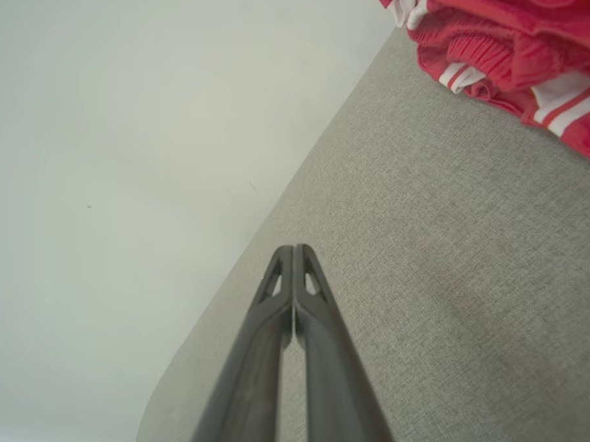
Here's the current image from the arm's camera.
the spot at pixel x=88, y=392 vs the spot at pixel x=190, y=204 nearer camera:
spot at pixel x=190, y=204
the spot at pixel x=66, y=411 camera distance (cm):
80.8
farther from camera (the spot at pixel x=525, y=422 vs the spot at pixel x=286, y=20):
spot at pixel x=286, y=20
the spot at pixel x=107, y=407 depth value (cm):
82.2
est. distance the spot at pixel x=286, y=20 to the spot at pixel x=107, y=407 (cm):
100.9
